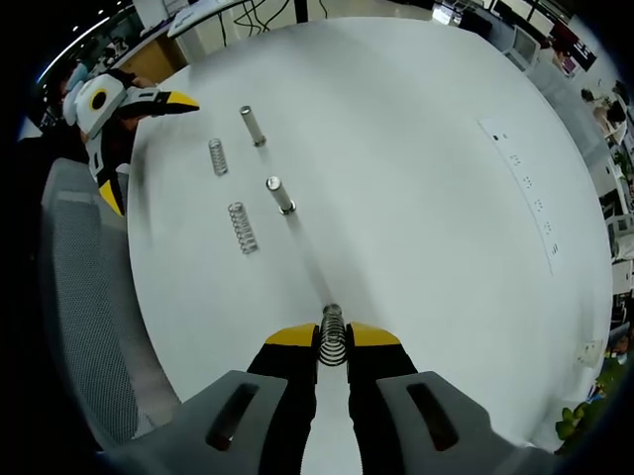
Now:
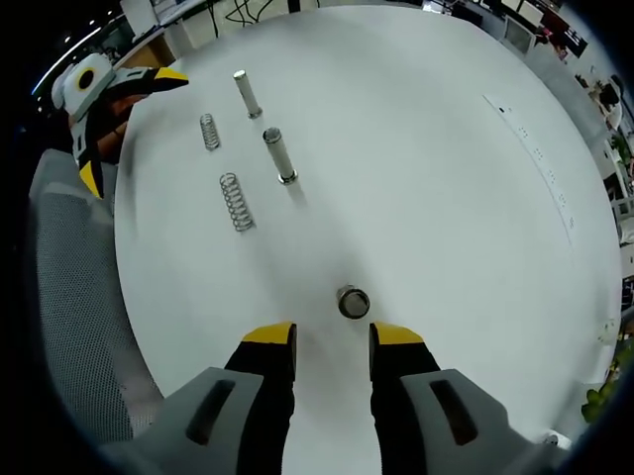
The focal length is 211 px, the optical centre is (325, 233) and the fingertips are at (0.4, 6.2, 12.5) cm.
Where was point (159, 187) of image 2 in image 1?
[172, 204]
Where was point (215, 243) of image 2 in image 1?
[224, 261]
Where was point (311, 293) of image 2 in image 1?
[309, 308]
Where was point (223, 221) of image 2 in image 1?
[230, 242]
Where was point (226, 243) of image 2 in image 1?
[233, 262]
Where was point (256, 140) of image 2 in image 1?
[260, 169]
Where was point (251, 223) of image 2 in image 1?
[256, 246]
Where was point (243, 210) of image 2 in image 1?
[248, 234]
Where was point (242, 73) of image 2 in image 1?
[247, 111]
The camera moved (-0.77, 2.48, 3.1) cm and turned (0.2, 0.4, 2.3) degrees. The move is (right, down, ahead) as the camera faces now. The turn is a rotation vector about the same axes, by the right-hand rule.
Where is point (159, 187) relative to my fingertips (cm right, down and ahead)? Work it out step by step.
Match in image 1: (172, 204)
Lens distortion: too large to triangulate
Depth ≈ 17.7 cm
Right of the camera ≈ -18.6 cm
Down from the camera ≈ -5.1 cm
From the fingertips = (right, down, depth) - fingertips = (-18.6, -5.1, 17.7) - (0.4, 6.2, 12.5) = (-19.0, -11.3, 5.2) cm
Would closing now pinch that exact spot? no
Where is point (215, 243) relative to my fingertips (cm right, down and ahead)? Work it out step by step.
Match in image 1: (224, 261)
Lens distortion: too large to triangulate
Depth ≈ 15.9 cm
Right of the camera ≈ -9.3 cm
Down from the camera ≈ 0.9 cm
From the fingertips = (right, down, depth) - fingertips = (-9.3, 0.9, 15.9) - (0.4, 6.2, 12.5) = (-9.7, -5.3, 3.4) cm
Would closing now pinch that exact spot? no
